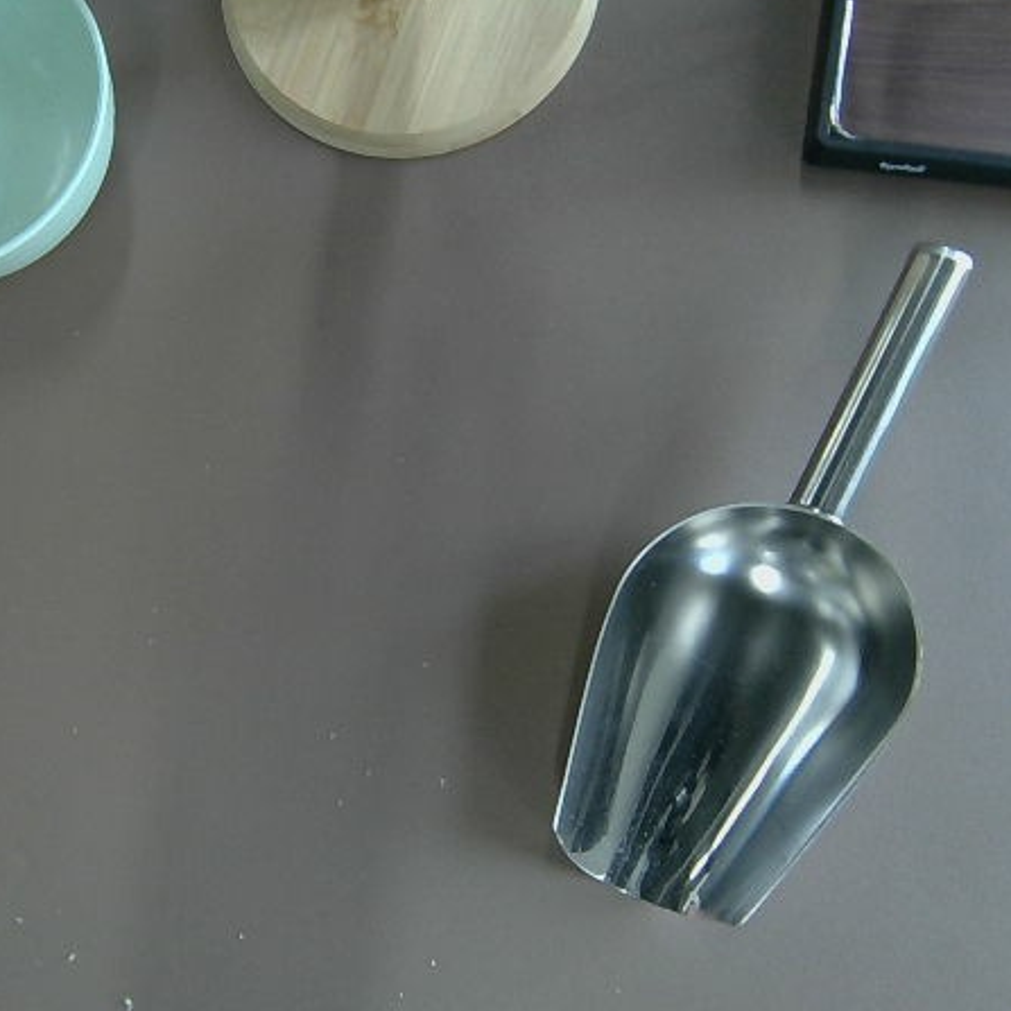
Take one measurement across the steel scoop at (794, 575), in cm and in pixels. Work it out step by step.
Real size ≈ 7.9 cm
Edge pixels: (697, 515), (918, 652)
Apparent size = √((918 − 697)² + (652 − 515)²) = 260 px
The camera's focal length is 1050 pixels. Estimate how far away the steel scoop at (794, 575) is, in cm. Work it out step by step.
Distance = focal length × real size / apparent size = 1050 × 7.9 / 260 = 31.9 cm
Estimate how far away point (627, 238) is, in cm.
40.0
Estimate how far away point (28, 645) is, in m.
0.405
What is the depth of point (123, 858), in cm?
39.1
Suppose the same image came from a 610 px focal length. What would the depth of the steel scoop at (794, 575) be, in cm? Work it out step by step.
Distance = focal length × real size / apparent size = 610 × 7.9 / 260 = 18.5 cm
